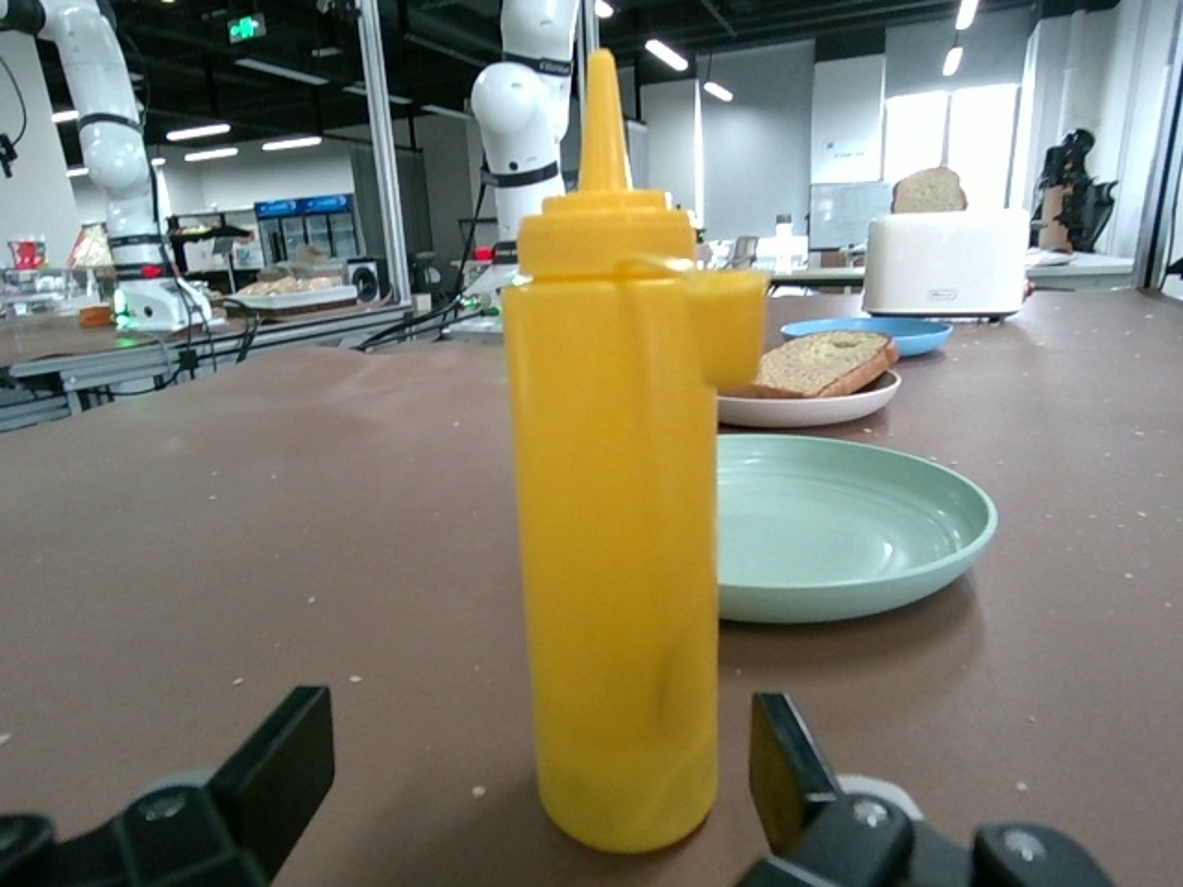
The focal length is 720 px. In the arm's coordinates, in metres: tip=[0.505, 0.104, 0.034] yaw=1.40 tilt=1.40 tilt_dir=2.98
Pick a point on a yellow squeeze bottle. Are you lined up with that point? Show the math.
Yellow squeeze bottle: pixel (625, 337)
Spot straight below the gripper: (550, 707)
Gap right in the image: about 0.021 m
Gap up in the image: about -0.005 m, ignoring height (the point only appears above the landing spot because of the viewpoint)
Image right, in the arm's axes = (cos(yaw), sin(yaw)) = (cos(1.40), sin(1.40)) = (0.170, 0.985)
Image up, in the arm's axes = (-sin(yaw), cos(yaw)) = (-0.985, 0.170)
Move = gap right * image right + gap up * image up = 0.021 * (0.170, 0.985) + (-0.005) * (-0.985, 0.170) = (0.008, 0.020) m
Target = tip + move = (0.505, 0.104) + (0.008, 0.020) = (0.513, 0.124) m
Length of the move = sqrt(0.008^2 + 0.020^2) = 0.022 m
Lined up (within 0.02 m)? 0.022 >= 0.02, so no
